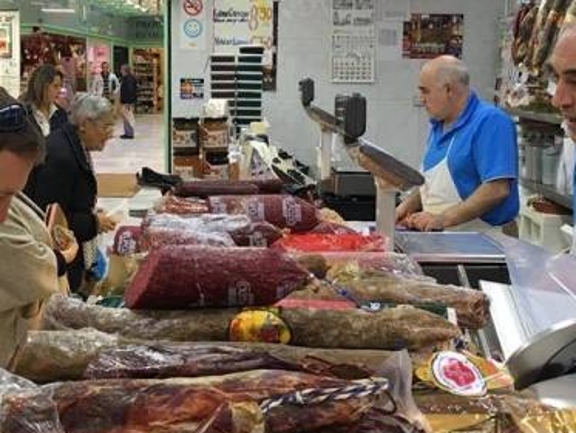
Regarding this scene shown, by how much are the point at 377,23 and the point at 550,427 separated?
31.7 feet

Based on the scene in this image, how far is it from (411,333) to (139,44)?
105 feet

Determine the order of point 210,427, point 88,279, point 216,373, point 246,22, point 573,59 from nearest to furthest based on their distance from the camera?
1. point 210,427
2. point 216,373
3. point 573,59
4. point 88,279
5. point 246,22

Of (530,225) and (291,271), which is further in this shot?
(530,225)

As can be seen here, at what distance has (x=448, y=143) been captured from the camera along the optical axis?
16.1 ft

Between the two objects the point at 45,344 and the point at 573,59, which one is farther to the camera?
the point at 573,59

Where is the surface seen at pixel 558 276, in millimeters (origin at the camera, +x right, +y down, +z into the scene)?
(564, 124, 1890)

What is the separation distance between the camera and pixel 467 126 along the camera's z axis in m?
4.81

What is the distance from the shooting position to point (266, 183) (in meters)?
3.98

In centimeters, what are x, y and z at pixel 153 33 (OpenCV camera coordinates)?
(-513, -698, 3374)

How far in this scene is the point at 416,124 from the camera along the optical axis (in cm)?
1073

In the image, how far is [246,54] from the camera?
10.4 metres

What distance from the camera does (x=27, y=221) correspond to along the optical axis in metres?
3.43

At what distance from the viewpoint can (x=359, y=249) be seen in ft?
8.78

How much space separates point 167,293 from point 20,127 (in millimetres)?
430

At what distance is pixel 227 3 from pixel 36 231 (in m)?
7.55

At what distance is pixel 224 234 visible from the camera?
255 cm

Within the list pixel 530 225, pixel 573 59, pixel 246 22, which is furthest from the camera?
pixel 246 22

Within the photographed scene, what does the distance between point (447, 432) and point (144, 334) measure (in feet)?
2.06

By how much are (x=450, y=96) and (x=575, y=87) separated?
2416 millimetres

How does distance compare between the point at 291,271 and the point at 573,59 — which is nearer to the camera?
the point at 291,271

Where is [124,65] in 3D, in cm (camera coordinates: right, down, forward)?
(-502, -462, 2712)

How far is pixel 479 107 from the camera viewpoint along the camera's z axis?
4.88 m
